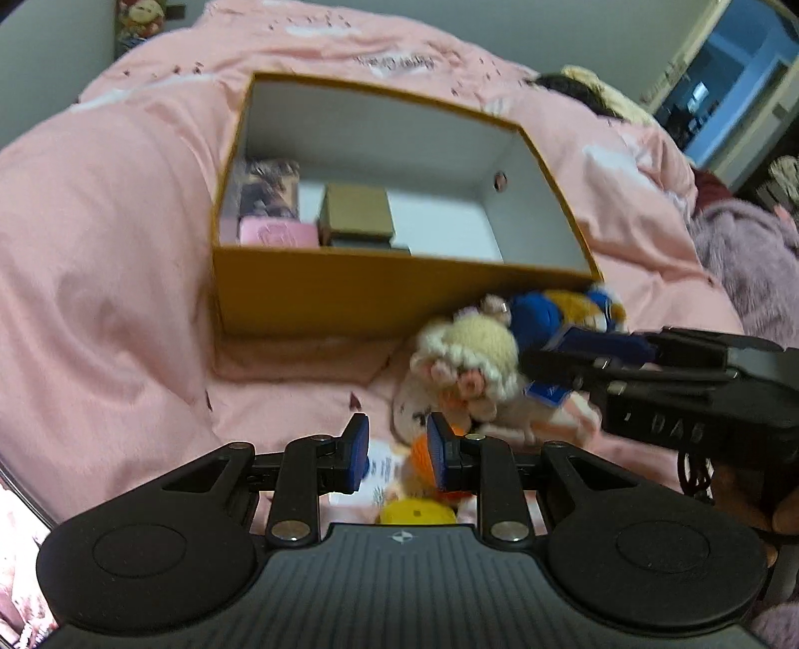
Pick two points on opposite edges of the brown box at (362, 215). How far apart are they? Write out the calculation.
True size ≈ 6.6 cm
Endpoints: (319, 214), (392, 217)
Size in pixels = √((392 - 319)² + (217 - 214)²) = 73 px
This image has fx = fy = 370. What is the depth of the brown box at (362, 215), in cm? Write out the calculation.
Distance = focal length × true size / size in pixels = 370 × 6.6 / 73 = 33.5 cm
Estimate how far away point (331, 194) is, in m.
0.31
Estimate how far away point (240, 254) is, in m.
0.18
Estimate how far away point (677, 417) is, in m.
0.10
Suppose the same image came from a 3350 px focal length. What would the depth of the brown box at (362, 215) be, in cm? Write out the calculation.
Distance = focal length × true size / size in pixels = 3350 × 6.6 / 73 = 302.9 cm
